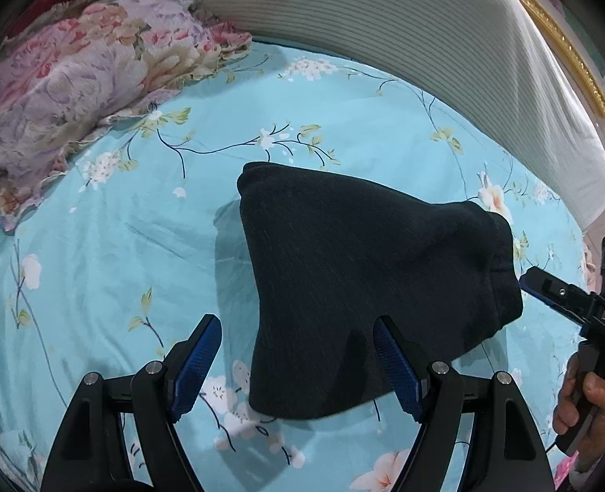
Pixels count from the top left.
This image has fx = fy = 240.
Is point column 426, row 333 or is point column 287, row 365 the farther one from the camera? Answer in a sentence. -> In this photo, of point column 426, row 333 and point column 287, row 365, the more distant one is point column 426, row 333.
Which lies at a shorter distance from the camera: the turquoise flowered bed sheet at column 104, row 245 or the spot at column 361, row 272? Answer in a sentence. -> Of the turquoise flowered bed sheet at column 104, row 245 and the spot at column 361, row 272, nearest the camera position is the spot at column 361, row 272.
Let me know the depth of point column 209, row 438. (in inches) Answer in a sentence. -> From the viewpoint of this photo, point column 209, row 438 is 4.9 inches away.
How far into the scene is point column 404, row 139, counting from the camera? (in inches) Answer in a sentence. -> The estimated depth of point column 404, row 139 from the camera is 11.6 inches.
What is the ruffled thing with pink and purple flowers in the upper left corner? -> Ruffled floral fabric, possibly a pillow or bedding
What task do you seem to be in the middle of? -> I seem to be folding a garment on a bed.
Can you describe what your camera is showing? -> A dark piece of clothing lies folded on a light blue floral sheet, with black gripper fingers in front of it, ruffled floral fabric at the upper left, and a hand holding a black device at the right edge.
